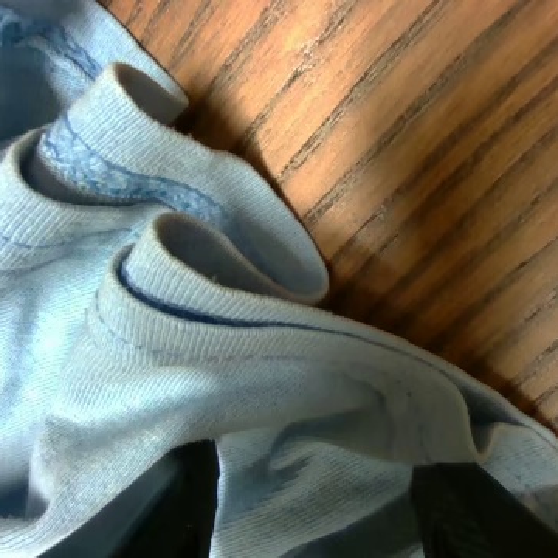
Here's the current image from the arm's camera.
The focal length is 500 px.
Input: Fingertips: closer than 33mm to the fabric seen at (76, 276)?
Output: No
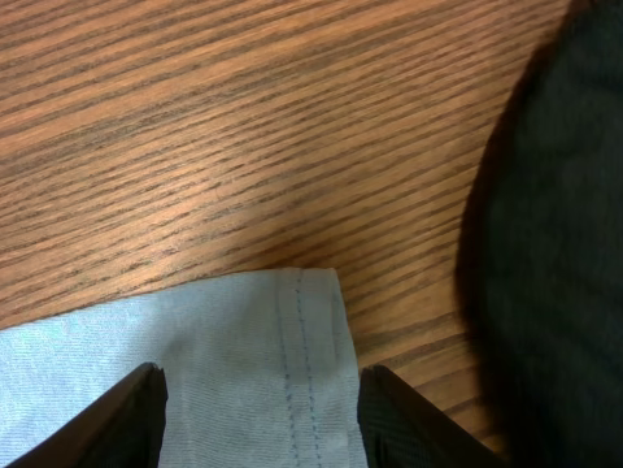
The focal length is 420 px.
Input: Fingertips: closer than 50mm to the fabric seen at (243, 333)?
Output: Yes
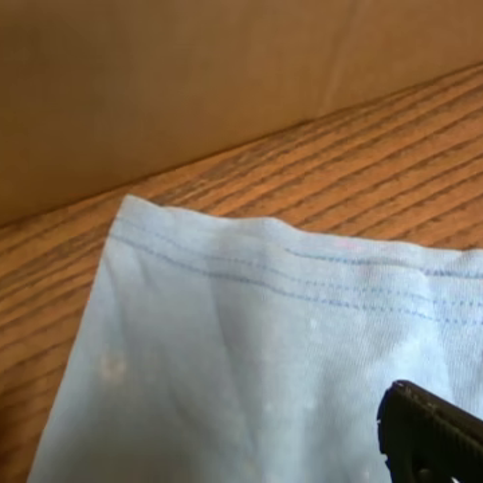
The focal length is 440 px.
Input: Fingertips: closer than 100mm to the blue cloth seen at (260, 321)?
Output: Yes
